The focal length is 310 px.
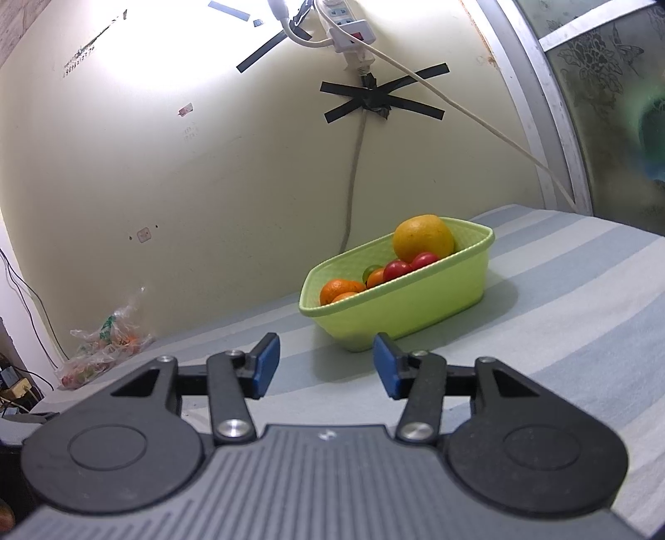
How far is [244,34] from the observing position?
1.373 feet

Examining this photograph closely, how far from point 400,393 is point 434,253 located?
23.6 cm

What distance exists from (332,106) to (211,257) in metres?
0.34

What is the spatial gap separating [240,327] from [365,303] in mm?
338

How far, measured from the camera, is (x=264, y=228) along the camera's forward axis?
0.51 metres

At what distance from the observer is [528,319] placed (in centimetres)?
20.7

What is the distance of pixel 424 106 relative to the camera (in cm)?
45.6

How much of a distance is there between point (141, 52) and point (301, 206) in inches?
18.93

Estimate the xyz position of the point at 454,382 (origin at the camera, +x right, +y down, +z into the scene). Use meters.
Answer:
(0.037, 0.039, 0.076)

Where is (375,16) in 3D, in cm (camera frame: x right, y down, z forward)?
(8.7, -42.3, 40.9)

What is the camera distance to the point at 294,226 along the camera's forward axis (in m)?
0.51

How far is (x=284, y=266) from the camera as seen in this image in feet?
1.72

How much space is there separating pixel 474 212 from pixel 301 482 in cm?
55.2

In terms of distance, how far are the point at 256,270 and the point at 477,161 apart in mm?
452

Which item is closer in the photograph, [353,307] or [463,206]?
[353,307]

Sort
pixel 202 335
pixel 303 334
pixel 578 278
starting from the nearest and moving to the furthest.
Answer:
pixel 578 278, pixel 303 334, pixel 202 335

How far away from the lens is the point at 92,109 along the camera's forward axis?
0.44 meters

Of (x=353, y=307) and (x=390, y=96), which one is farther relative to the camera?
(x=390, y=96)

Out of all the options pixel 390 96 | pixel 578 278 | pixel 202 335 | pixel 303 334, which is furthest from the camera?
pixel 202 335

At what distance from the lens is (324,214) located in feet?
1.65

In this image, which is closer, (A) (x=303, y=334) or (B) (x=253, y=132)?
(A) (x=303, y=334)

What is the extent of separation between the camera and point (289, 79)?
0.44 metres

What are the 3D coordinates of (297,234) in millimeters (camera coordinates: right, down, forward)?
(-51, -28, 511)
